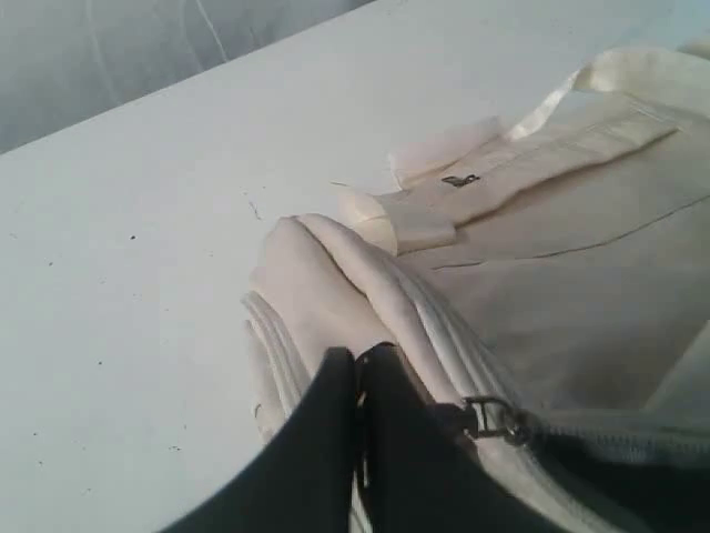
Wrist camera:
What depth does the camera see the webbing handle @ 621,72 at in cm?
46.4 cm
what depth is the point at 582,138 at
In cm, please.
42.5 cm
Along the viewing direction, how far away is the point at 220,34 in cm?
70.0 cm
